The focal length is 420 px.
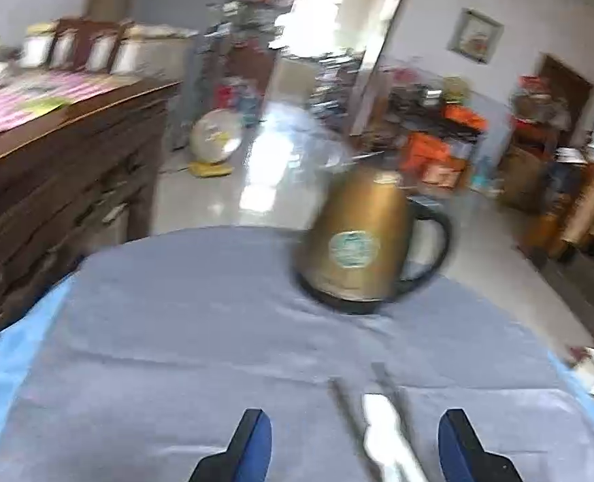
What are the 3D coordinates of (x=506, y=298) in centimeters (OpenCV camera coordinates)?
(127.6, 32.4, 231.1)

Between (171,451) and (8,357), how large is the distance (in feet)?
0.704

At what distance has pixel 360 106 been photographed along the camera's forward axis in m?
4.622

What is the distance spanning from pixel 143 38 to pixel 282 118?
327.1 cm

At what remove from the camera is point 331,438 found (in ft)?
1.324

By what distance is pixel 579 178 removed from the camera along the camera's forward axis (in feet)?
9.082

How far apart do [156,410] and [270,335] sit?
0.193 metres

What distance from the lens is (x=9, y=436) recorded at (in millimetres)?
288

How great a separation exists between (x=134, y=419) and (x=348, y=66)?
16.022 feet

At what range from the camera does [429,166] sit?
4.211 m

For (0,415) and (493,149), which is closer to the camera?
(0,415)

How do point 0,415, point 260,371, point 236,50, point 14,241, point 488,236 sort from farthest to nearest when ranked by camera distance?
point 236,50
point 488,236
point 260,371
point 14,241
point 0,415

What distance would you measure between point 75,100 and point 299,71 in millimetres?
4555

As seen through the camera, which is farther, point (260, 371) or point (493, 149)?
point (493, 149)

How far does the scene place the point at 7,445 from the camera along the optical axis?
27.9cm

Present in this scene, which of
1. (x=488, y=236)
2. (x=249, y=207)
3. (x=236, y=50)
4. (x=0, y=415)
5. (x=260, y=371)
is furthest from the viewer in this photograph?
(x=236, y=50)

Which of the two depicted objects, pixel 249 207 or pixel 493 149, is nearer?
pixel 249 207

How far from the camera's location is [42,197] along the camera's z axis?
0.427 metres

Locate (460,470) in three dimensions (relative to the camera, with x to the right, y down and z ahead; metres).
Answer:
(0.038, 0.054, 0.083)

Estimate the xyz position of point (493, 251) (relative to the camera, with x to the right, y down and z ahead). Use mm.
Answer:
(1518, 48, 3002)

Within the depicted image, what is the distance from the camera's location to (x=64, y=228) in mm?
517

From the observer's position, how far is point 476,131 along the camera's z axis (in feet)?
12.984

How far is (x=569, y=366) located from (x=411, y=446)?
197.3cm
